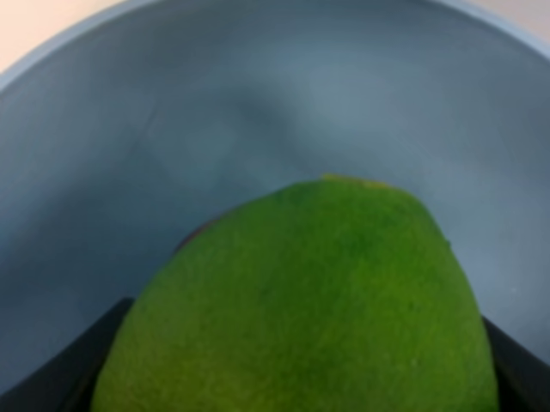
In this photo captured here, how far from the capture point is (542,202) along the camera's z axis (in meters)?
0.18

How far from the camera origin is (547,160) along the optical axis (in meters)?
0.18

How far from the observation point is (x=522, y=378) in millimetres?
85

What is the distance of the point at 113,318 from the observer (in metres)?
0.10

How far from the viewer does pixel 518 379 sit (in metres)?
0.09

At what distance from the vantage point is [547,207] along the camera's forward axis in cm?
18.1

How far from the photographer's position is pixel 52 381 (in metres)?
0.08
